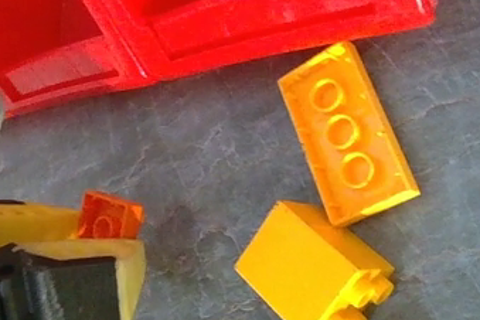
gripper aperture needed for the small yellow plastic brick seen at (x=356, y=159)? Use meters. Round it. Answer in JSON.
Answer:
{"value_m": 0.03}
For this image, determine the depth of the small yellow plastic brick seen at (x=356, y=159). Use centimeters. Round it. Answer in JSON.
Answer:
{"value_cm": 20}
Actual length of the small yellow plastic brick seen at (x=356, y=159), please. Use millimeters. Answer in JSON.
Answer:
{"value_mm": 64}
